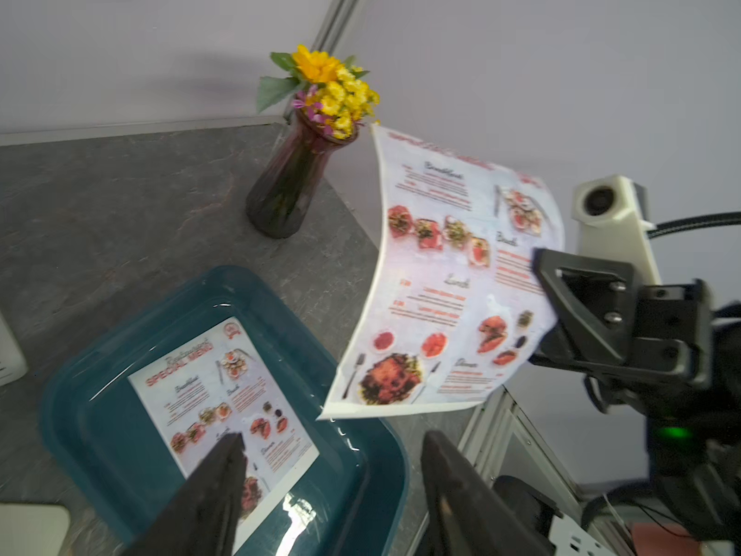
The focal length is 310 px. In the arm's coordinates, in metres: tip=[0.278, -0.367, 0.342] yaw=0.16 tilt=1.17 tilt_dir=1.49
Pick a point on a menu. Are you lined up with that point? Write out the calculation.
Menu: pixel (457, 317)
Going straight down, the gripper lands at: (173, 500)
Offset right in the picture: about 0.087 m
Offset up in the picture: about 0.070 m
Picture right, in the arm's axes = (cos(yaw), sin(yaw)) = (cos(0.16), sin(0.16)) = (0.987, 0.159)
Picture up, in the arm's axes = (-sin(yaw), cos(yaw)) = (-0.159, 0.987)
Move = offset right * picture right + offset up * picture up = 0.087 * (0.987, 0.159) + 0.070 * (-0.159, 0.987) = (0.075, 0.083) m
New position = tip + move = (0.278, -0.367) + (0.075, 0.083) = (0.353, -0.284) m
Length of the move = sqrt(0.075^2 + 0.083^2) = 0.112 m
Lined up (within 0.02 m)? 0.112 >= 0.02, so no
